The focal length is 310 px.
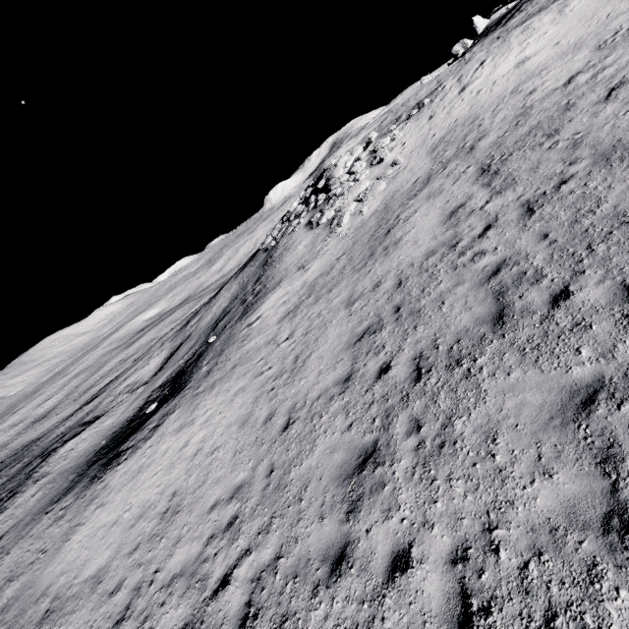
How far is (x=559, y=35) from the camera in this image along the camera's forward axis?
15.6 m

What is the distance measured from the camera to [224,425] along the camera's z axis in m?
11.3

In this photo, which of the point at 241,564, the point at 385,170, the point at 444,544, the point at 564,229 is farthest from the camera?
the point at 385,170

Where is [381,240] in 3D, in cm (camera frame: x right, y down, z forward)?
(296, -326, 1382)

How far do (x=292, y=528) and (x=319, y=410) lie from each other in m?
2.87

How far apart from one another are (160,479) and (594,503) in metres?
11.9

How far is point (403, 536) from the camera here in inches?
205

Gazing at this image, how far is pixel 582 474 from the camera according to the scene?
4.36 m

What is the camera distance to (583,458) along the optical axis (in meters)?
4.48

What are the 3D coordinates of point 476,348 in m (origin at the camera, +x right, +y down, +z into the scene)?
(3.56, 0.75, 6.92)

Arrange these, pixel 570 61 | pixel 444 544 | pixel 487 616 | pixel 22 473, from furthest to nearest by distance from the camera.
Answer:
pixel 22 473 > pixel 570 61 > pixel 444 544 > pixel 487 616

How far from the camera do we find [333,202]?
2042cm

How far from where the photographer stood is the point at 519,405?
5.51 meters

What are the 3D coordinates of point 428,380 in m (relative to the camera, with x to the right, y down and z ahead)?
(2.59, 1.50, 7.12)

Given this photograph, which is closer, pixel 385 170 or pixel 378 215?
pixel 378 215

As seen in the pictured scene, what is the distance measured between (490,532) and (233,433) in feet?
26.4

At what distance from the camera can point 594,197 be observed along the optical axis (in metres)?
7.80

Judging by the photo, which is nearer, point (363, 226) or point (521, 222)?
point (521, 222)

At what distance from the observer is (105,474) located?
45.8ft

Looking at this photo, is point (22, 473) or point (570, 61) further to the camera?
point (22, 473)

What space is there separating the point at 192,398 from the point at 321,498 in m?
9.65

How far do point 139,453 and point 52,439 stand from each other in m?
30.9

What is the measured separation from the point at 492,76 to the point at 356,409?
1977cm
